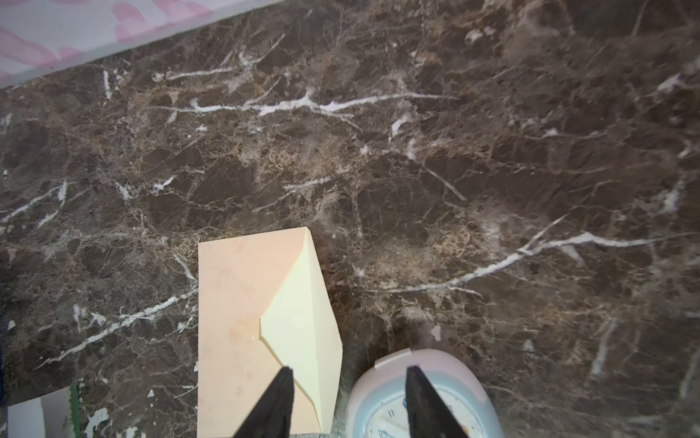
1. Would a gripper starting at the right edge of the image have less or more risk of hitting the peach envelope at <234, 322> than one at the left edge?
less
2. Measuring sideways from the peach envelope at <234, 322>, which edge of the frame, left or right, could a ruler reach only in the longest distance?
right
